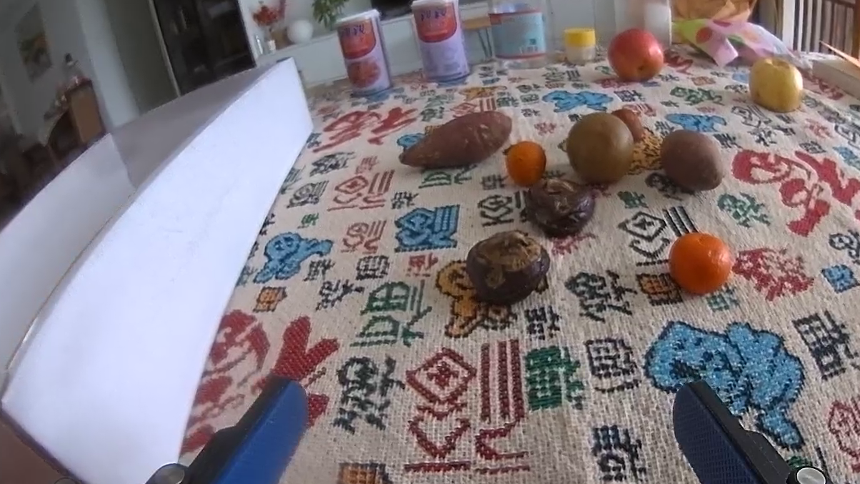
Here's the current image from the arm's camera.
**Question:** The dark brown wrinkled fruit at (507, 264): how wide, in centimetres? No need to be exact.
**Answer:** 4 cm

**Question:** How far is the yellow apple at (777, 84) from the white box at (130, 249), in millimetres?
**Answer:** 545 mm

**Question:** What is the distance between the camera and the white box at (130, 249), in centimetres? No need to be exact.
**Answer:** 16 cm

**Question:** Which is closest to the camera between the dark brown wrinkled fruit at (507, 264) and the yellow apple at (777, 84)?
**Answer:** the dark brown wrinkled fruit

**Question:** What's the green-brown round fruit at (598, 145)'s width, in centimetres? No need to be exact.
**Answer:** 5 cm

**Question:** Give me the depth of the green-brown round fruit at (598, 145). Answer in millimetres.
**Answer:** 281 mm

